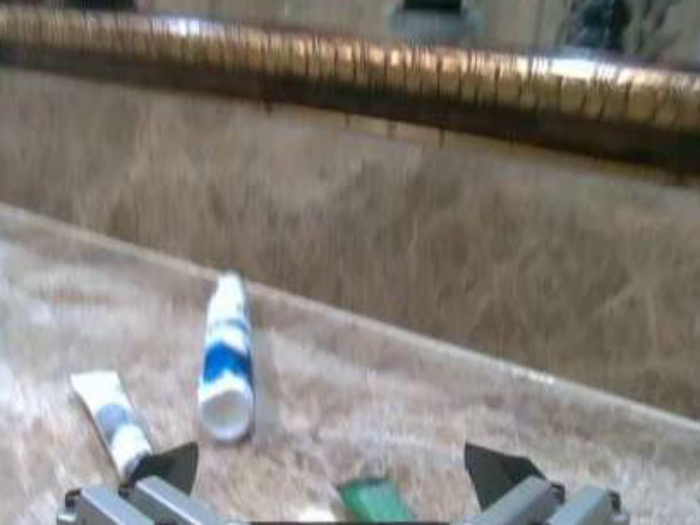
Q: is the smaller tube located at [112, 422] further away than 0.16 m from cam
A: Yes
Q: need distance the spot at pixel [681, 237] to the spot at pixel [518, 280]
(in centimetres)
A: About 10.3 cm
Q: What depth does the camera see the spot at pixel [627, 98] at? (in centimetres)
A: About 36.2 cm
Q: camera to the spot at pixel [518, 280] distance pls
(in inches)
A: About 16.8 in
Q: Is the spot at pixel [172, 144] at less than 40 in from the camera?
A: Yes
